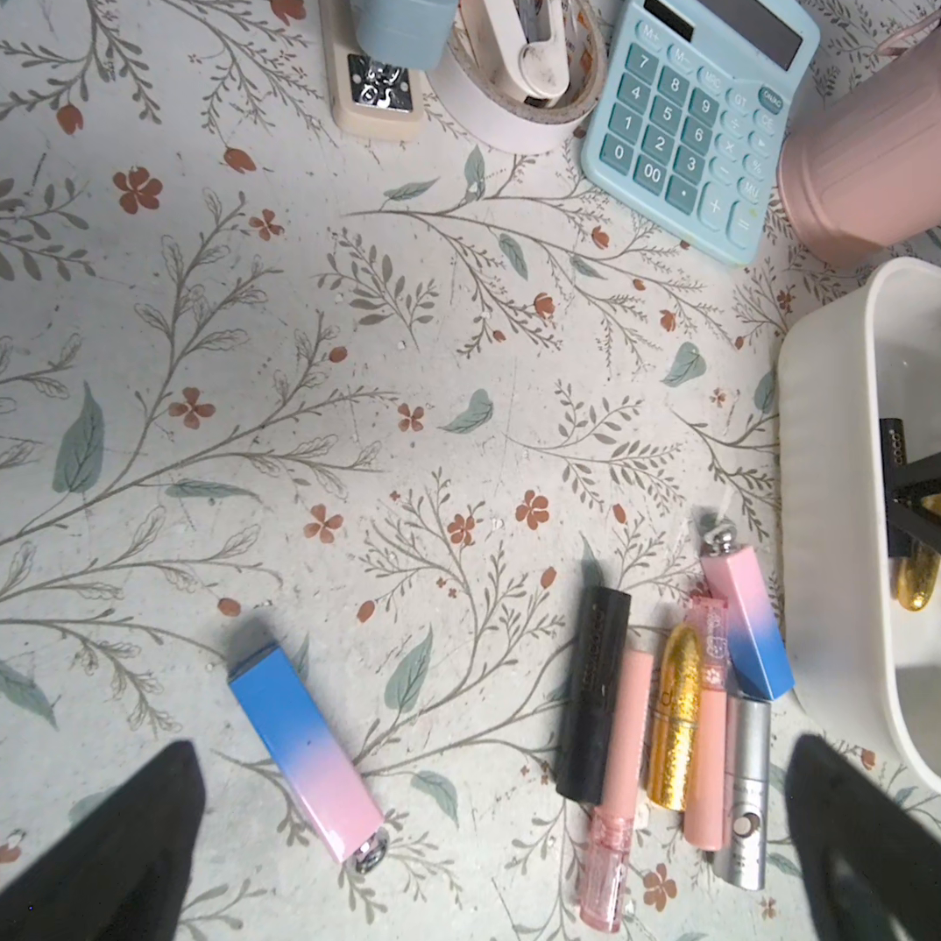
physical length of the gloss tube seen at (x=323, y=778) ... 8.3cm
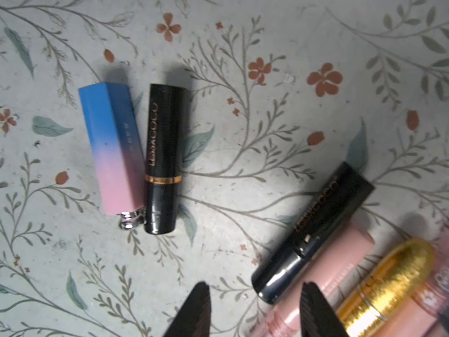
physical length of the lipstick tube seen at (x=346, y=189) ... 8.0cm
